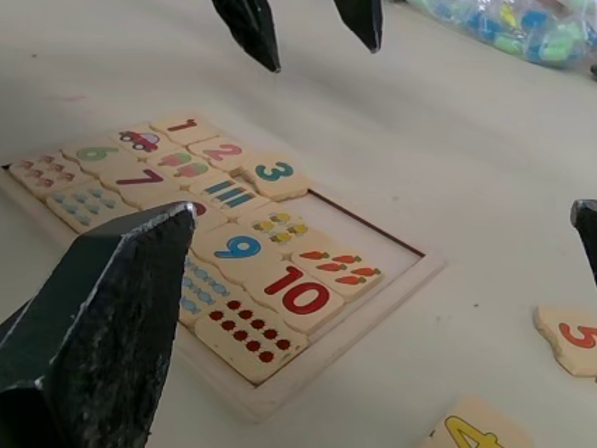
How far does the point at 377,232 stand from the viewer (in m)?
0.281

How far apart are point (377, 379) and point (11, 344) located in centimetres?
15.9

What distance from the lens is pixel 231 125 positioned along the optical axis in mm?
366

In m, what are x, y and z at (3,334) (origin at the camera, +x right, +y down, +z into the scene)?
(-0.033, 0.012, 0.064)

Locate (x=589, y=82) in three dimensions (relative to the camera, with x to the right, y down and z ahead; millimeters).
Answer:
(333, -162, 591)

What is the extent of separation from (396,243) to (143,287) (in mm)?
208

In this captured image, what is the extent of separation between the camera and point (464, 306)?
0.243 metres

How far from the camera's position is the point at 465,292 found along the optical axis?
251 mm

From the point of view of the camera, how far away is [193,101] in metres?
0.390

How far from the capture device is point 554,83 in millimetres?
564

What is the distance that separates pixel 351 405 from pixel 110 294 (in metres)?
0.140

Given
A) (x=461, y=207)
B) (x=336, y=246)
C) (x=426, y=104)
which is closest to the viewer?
(x=336, y=246)

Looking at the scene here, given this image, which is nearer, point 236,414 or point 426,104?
point 236,414

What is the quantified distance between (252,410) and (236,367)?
0.017 m

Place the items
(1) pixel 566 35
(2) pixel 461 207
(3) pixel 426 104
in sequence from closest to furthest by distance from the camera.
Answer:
(2) pixel 461 207 < (3) pixel 426 104 < (1) pixel 566 35

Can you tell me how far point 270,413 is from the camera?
186 millimetres

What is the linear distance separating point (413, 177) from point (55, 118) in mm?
228

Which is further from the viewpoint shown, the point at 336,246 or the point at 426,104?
the point at 426,104

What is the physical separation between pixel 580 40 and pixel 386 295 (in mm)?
520

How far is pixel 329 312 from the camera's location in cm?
22.3

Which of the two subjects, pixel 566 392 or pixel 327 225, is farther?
pixel 327 225

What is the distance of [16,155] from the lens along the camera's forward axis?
0.982 feet

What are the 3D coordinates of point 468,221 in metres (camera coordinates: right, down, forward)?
(0.096, -0.002, 0.304)
